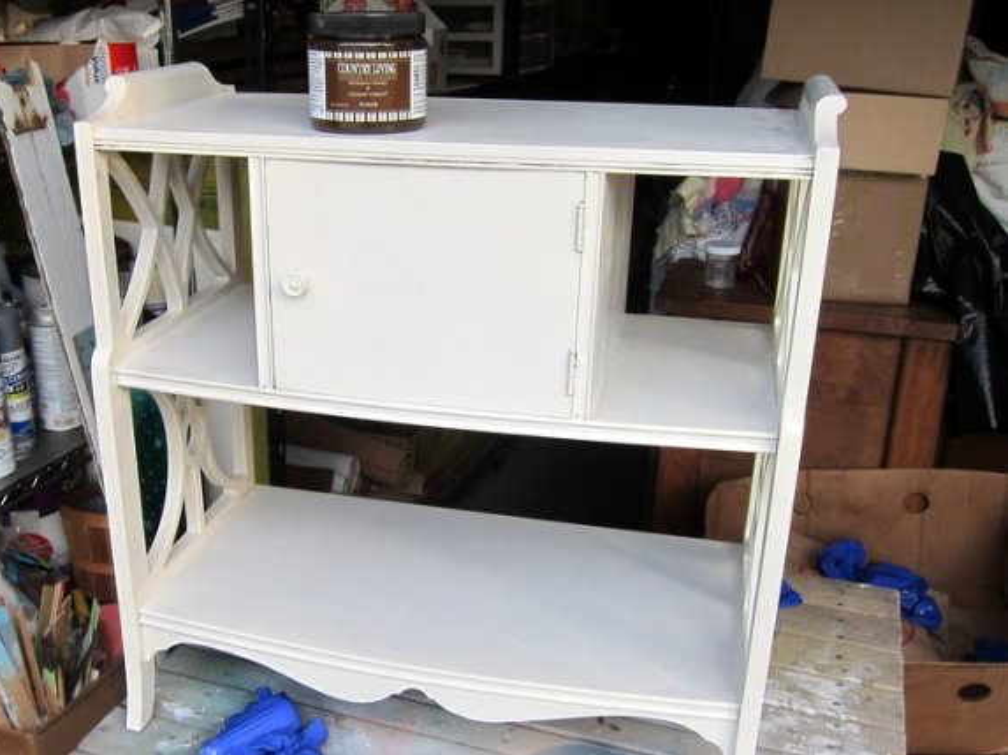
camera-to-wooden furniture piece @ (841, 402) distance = 2.20 m
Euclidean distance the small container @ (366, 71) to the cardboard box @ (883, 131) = 0.81 m
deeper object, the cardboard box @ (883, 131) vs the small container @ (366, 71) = The cardboard box
